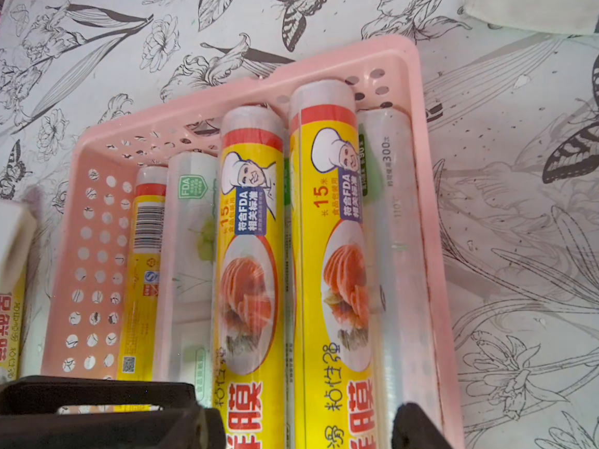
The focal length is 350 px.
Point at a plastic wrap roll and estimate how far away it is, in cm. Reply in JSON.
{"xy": [335, 391], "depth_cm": 15.9}
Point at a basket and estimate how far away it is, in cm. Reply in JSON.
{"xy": [377, 65], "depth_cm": 19.4}
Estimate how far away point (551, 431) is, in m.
0.19
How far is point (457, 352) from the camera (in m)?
0.21
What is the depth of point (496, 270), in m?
0.21
